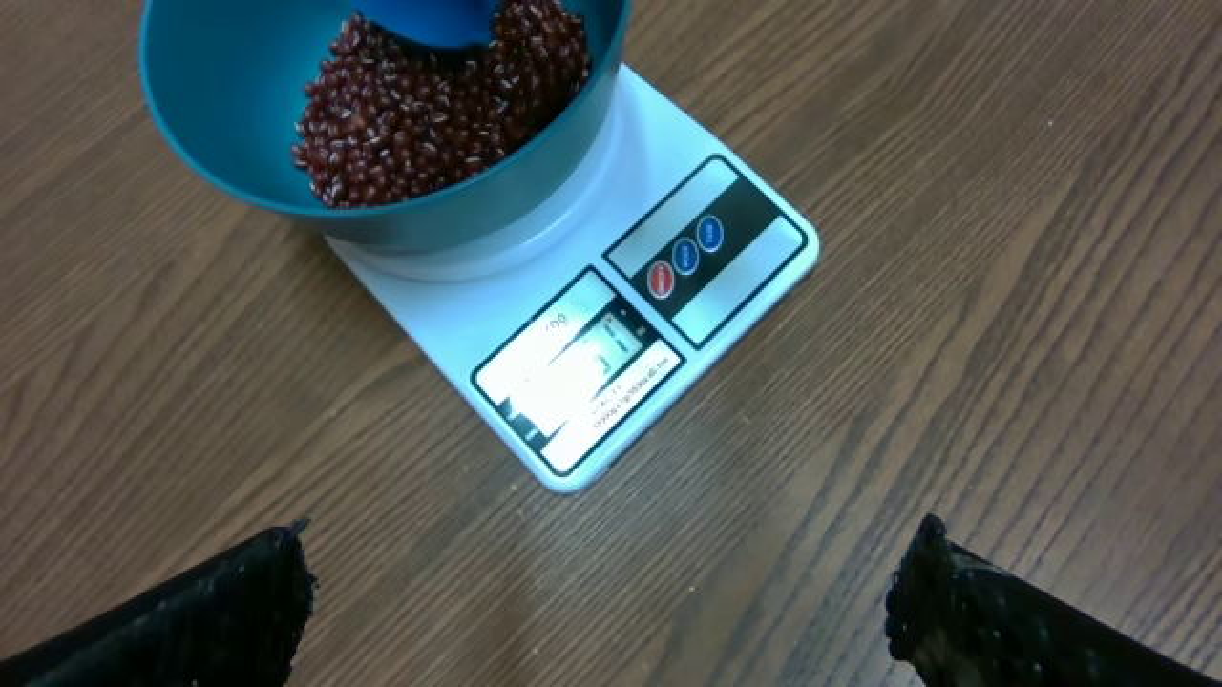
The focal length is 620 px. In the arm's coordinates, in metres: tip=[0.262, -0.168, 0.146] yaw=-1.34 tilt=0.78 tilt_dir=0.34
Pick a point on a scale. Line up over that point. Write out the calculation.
Scale: pixel (569, 315)
Spot straight below the gripper: (649, 556)
Offset right in the image ≈ -0.031 m
Offset up in the image ≈ 0.091 m
Image right, in the arm's axes = (cos(yaw), sin(yaw)) = (cos(-1.34), sin(-1.34)) = (0.229, -0.973)
Image up, in the arm's axes = (-sin(yaw), cos(yaw)) = (0.973, 0.229)
Move = offset right × image right + offset up × image up = -0.031 × (0.229, -0.973) + 0.091 × (0.973, 0.229) = (0.081, 0.051) m
New position = tip + move = (0.262, -0.168) + (0.081, 0.051) = (0.343, -0.117) m
Length of the move = √(0.081² + 0.051²) = 0.096 m
Lined up before moving (within 0.02 m)? 0.096 ≥ 0.02, so no
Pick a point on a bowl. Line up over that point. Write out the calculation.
Bowl: pixel (231, 54)
Spot straight below the gripper: (649, 556)
Offset right in the image ≈ -0.154 m
Offset up in the image ≈ 0.178 m
Image right, in the arm's axes = (cos(yaw), sin(yaw)) = (cos(-1.34), sin(-1.34)) = (0.229, -0.973)
Image up, in the arm's axes = (-sin(yaw), cos(yaw)) = (0.973, 0.229)
Move = offset right × image right + offset up × image up = -0.154 × (0.229, -0.973) + 0.178 × (0.973, 0.229) = (0.138, 0.191) m
New position = tip + move = (0.262, -0.168) + (0.138, 0.191) = (0.400, 0.023) m
Length of the move = √(0.138² + 0.191²) = 0.236 m
Lined up before moving (within 0.02 m)? 0.236 ≥ 0.02, so no
